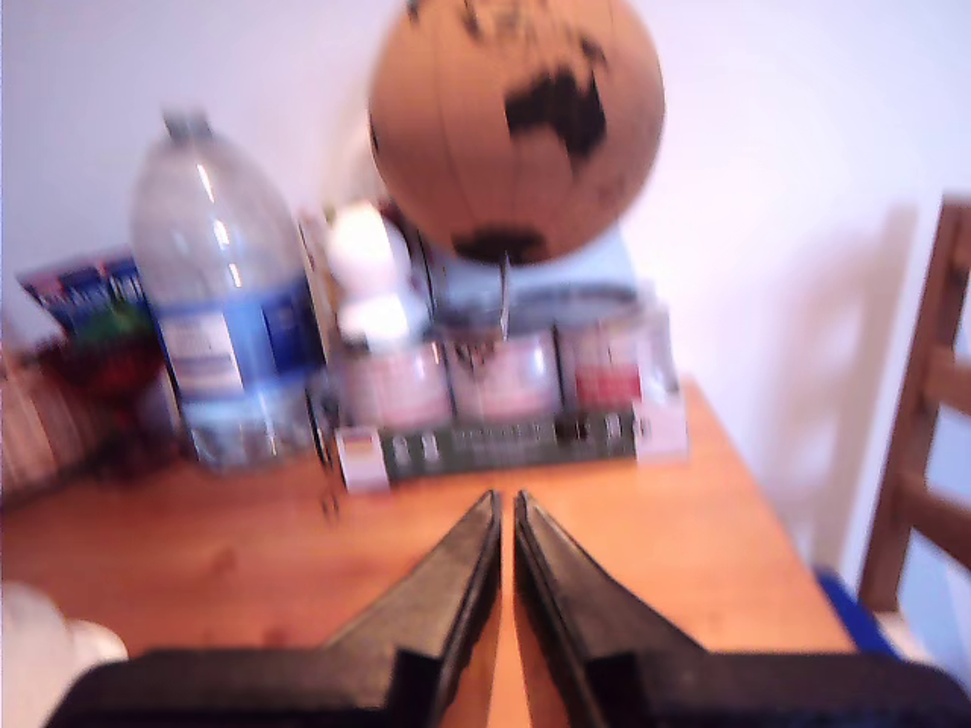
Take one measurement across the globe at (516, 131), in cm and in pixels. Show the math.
Physical span ≈ 22.3 cm
Edges: (370, 131), (660, 131)
Apparent span = 660 − 370 = 290 px
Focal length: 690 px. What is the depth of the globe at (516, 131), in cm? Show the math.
Depth = focal length × physical span / apparent span = 690 × 22.3 / 290 = 53.1 cm
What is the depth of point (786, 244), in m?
0.740
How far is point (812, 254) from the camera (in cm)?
74.1
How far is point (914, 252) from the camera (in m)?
0.734
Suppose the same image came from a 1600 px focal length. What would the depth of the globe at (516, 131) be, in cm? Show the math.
Depth = focal length × physical span / apparent span = 1600 × 22.3 / 290 = 123.0 cm
